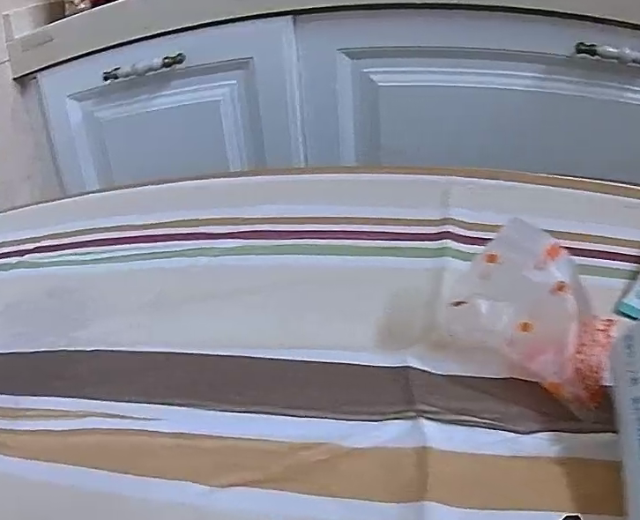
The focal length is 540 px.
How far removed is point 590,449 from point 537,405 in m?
0.027

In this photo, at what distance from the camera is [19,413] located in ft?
0.704

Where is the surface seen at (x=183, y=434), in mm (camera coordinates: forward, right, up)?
(190, -52, -62)

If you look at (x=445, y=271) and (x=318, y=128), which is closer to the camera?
(x=445, y=271)

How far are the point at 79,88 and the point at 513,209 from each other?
0.632m

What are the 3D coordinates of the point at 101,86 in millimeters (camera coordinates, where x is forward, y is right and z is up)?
(693, -308, 256)

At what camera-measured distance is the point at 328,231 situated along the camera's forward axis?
1.067 ft

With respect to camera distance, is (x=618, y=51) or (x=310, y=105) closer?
(x=618, y=51)

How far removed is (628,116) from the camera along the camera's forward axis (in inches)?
23.60

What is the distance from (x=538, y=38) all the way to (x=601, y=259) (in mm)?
419

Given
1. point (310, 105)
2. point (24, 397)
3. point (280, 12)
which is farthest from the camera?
point (310, 105)

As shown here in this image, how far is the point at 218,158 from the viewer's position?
28.45 inches

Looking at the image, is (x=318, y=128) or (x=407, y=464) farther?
(x=318, y=128)

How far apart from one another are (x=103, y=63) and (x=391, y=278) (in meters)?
0.603

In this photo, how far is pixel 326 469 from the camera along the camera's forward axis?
0.168m

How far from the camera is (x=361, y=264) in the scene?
0.932ft

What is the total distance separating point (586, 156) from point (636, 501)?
0.610m

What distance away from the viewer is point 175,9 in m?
0.624

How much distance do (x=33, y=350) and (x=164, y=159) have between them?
516mm

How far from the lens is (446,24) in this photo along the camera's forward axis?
1.951ft

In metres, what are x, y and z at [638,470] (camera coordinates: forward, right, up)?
(0.129, 0.093, -0.058)

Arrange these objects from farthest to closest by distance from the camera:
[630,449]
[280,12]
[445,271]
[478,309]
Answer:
[280,12] → [445,271] → [478,309] → [630,449]

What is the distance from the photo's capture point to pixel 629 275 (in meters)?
0.258
